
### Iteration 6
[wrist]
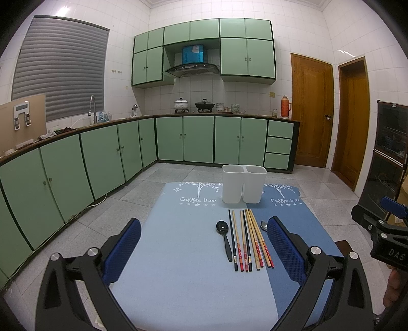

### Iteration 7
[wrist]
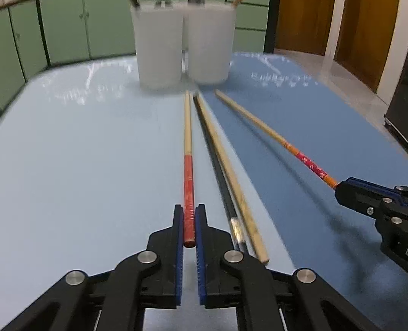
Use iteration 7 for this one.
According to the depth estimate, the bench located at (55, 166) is 203 millimeters from the camera.
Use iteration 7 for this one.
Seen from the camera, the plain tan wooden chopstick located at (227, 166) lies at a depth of 212 millimeters.
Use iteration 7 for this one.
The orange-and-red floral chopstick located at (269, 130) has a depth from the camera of 245 millimeters.
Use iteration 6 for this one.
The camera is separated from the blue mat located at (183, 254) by 337 millimeters.
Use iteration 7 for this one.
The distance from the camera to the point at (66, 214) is 166 millimeters.
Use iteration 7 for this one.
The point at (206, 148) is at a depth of 236 millimeters.
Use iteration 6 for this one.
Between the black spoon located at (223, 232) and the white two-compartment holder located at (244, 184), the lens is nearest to the black spoon.
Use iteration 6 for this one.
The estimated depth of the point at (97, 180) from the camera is 1302 millimeters.
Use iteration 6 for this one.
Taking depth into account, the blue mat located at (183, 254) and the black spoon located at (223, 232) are 126 millimeters apart.
